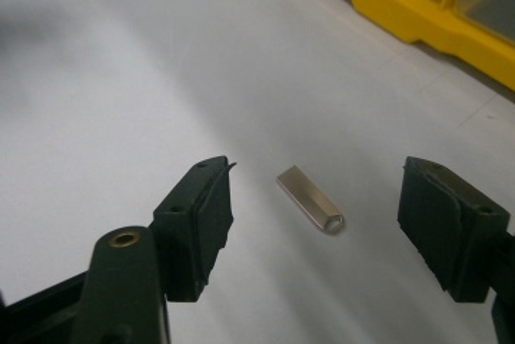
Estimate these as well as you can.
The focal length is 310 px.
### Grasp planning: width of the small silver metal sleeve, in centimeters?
about 1.3 centimeters

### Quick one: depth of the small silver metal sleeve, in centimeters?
about 14.6 centimeters

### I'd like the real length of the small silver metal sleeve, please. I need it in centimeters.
about 3.8 centimeters

